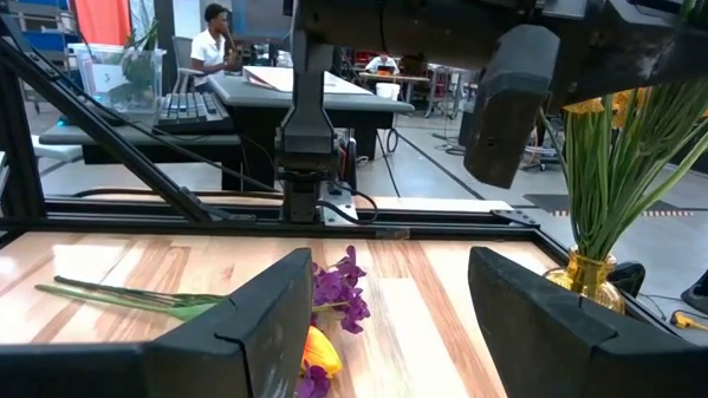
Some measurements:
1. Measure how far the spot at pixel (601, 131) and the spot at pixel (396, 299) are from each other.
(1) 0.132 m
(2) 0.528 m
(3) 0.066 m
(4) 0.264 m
(4) 0.264 m
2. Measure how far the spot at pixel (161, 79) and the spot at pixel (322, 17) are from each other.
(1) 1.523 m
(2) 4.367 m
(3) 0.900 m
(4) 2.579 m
(3) 0.900 m
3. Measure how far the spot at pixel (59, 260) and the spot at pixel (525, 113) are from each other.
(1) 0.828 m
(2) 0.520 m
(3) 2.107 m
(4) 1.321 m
(2) 0.520 m
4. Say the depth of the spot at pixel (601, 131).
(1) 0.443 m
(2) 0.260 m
(2) 0.260 m
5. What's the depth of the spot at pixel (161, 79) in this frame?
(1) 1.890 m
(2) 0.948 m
(2) 0.948 m
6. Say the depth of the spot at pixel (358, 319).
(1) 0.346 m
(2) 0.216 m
(1) 0.346 m
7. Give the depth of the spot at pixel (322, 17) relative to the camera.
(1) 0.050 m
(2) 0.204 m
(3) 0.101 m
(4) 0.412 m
(2) 0.204 m
